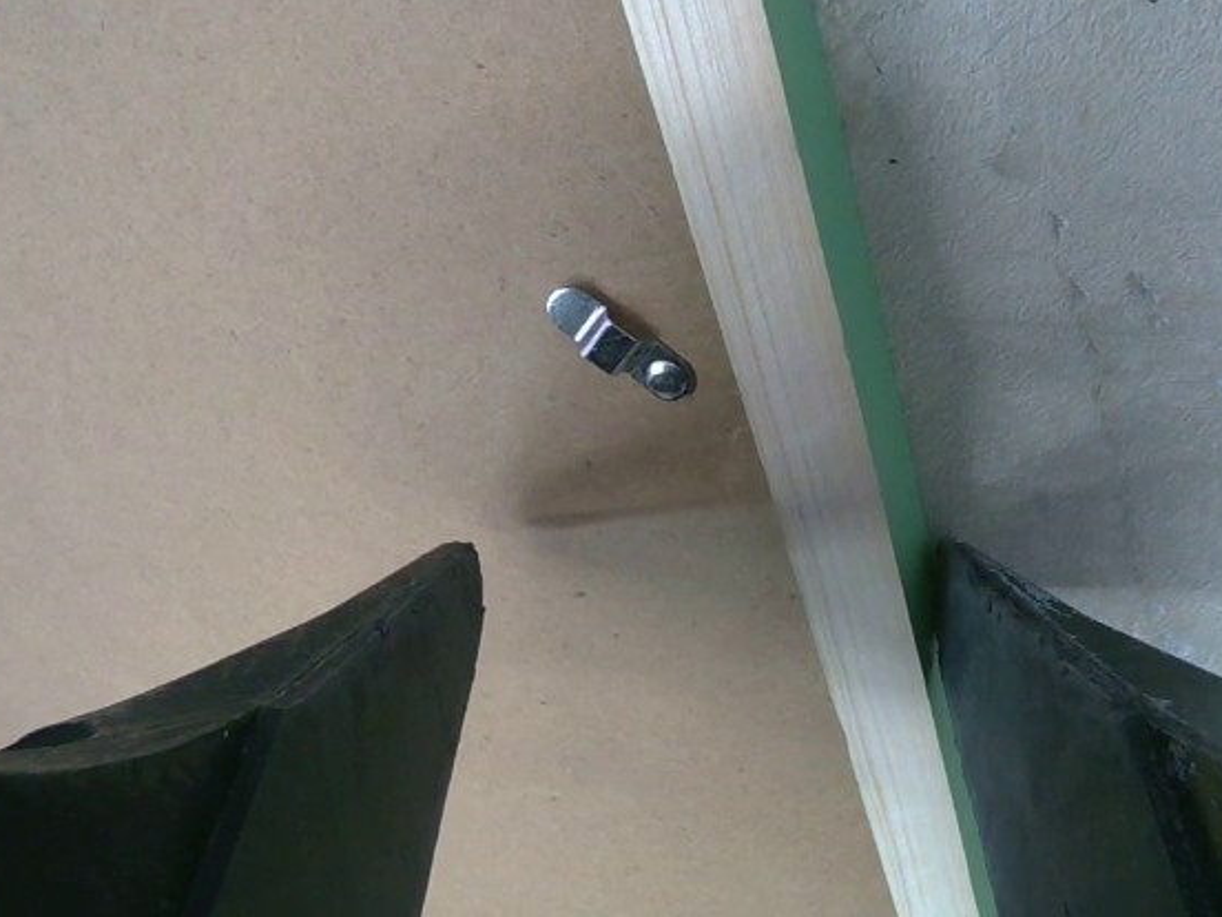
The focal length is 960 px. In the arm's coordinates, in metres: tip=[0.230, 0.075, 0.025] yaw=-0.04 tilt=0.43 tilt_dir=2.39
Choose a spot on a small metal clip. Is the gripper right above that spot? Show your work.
Small metal clip: at (623, 353)
Where the gripper would land: (716, 515)
Error right in the picture ≈ -0.015 m
Error up in the picture ≈ 0.026 m
Picture right, in the arm's axes = (cos(yaw), sin(yaw)) = (cos(-0.04), sin(-0.04)) = (0.999, -0.040)
Picture up, in the arm's axes = (-sin(yaw), cos(yaw)) = (0.040, 0.999)
Move = error right × picture right + error up × picture up = -0.015 × (0.999, -0.040) + 0.026 × (0.040, 0.999) = (-0.014, 0.027) m
New position = tip + move = (0.230, 0.075) + (-0.014, 0.027) = (0.216, 0.102) m
Length of the move = √((-0.014)² + 0.027²) = 0.030 m
Lined up (within 0.02 m)? 0.030 ≥ 0.02, so no
